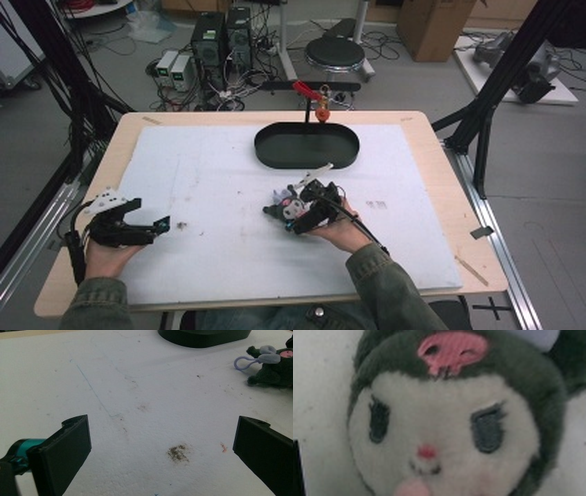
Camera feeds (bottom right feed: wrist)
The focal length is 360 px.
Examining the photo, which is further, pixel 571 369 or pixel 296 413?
pixel 296 413

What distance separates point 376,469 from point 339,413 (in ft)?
0.176

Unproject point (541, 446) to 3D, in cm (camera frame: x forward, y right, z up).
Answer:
(8.8, 2.5, -0.8)

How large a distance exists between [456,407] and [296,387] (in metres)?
0.084

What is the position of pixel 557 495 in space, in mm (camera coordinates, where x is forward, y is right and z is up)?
(129, 43, -30)

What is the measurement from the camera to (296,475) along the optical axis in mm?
88

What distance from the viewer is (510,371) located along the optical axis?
0.088 m

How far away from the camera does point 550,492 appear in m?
0.129

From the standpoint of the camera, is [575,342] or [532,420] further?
[575,342]

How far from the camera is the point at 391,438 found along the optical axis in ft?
0.289

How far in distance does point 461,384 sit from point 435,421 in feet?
0.036

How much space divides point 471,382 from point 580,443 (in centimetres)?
7.1

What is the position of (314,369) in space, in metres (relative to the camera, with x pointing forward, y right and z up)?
(0.144, -0.051, 0.017)

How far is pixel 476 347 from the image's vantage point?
3.63 inches

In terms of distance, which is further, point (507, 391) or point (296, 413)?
point (296, 413)

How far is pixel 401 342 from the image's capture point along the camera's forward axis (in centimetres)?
9.8

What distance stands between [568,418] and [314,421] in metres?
0.099

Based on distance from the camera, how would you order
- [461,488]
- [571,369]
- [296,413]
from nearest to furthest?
1. [461,488]
2. [571,369]
3. [296,413]

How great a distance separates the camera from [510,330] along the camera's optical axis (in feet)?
0.328

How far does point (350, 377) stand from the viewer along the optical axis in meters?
0.142

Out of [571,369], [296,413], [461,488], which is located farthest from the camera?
[296,413]

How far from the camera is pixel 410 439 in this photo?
86 millimetres
